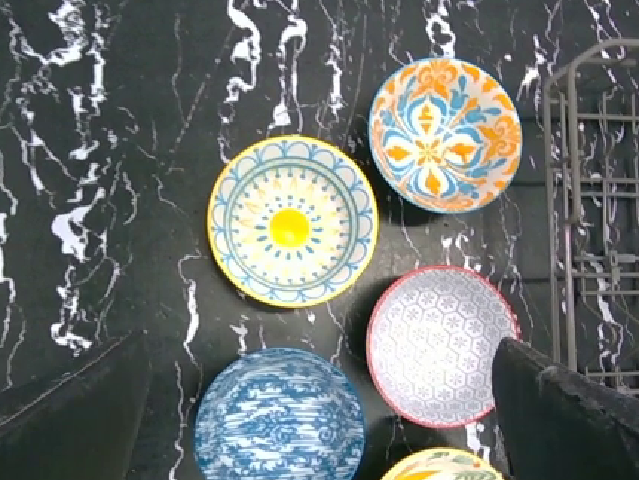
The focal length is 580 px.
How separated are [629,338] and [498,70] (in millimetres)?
263

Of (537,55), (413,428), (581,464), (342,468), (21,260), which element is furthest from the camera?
(537,55)

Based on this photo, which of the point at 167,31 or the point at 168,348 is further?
the point at 167,31

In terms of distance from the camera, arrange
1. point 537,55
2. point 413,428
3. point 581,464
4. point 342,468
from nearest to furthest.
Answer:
point 581,464 → point 342,468 → point 413,428 → point 537,55

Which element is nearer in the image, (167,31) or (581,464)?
(581,464)

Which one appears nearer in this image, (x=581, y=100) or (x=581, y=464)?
(x=581, y=464)

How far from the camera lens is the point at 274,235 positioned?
0.459 metres

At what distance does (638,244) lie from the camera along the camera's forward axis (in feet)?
1.701

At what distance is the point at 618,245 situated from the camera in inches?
20.31

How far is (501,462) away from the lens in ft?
1.555

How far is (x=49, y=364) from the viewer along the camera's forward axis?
1.411ft

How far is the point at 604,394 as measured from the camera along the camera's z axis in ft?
0.322

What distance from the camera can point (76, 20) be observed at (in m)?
0.465

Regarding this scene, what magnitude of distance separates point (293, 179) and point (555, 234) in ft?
0.772

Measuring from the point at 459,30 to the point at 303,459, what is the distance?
0.384 meters

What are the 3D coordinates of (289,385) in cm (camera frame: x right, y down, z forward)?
(-2.3, 11.1, 44.2)

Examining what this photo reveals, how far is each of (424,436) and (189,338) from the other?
0.672ft

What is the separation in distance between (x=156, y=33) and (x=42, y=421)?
437 mm

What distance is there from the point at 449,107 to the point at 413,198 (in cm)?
9.9

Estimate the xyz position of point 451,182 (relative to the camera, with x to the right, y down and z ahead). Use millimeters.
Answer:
(108, -47, 483)

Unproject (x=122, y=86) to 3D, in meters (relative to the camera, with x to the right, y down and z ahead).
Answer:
(-0.155, -0.120, 0.464)

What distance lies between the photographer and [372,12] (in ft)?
1.656

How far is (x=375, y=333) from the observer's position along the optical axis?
1.373ft
